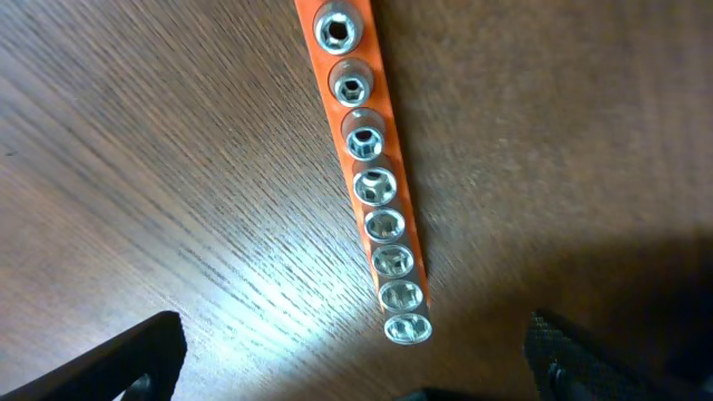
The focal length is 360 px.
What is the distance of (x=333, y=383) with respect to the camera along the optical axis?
0.582 ft

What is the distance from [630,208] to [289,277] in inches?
4.87

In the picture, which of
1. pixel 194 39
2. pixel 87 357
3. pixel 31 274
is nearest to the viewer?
pixel 87 357

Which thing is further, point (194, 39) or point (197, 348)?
point (197, 348)

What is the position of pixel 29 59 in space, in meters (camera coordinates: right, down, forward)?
(-0.091, -0.040, 0.100)

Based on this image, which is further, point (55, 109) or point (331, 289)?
point (331, 289)

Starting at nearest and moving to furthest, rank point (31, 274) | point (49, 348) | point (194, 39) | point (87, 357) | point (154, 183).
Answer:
point (87, 357), point (194, 39), point (154, 183), point (31, 274), point (49, 348)

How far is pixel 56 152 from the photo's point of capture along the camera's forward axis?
0.12 m

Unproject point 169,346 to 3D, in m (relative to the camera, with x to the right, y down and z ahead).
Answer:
(-0.046, 0.036, 0.089)

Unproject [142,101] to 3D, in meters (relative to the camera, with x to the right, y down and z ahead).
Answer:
(-0.063, -0.029, 0.106)

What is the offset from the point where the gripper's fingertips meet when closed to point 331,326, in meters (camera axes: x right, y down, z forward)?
(-0.010, 0.020, 0.060)

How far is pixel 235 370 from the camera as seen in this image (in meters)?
0.17

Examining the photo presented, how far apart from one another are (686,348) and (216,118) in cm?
21.4

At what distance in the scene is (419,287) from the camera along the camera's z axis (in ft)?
0.39

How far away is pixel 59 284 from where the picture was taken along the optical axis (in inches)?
5.74

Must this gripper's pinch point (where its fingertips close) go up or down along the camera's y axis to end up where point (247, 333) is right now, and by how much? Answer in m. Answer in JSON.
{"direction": "down", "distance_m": 0.024}

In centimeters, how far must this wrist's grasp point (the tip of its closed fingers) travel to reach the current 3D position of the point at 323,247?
4.2

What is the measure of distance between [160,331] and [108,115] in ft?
0.22

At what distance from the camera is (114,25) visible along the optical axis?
95 millimetres

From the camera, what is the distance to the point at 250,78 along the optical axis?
102mm

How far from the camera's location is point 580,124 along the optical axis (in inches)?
4.19

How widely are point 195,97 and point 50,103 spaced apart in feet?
0.14

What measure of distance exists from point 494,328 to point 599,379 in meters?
0.09

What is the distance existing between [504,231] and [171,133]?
11.4 cm

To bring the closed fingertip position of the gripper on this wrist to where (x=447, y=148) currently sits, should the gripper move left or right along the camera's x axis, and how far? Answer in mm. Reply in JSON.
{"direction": "right", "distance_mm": 29}

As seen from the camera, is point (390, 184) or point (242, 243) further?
point (242, 243)

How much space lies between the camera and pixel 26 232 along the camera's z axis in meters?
0.13
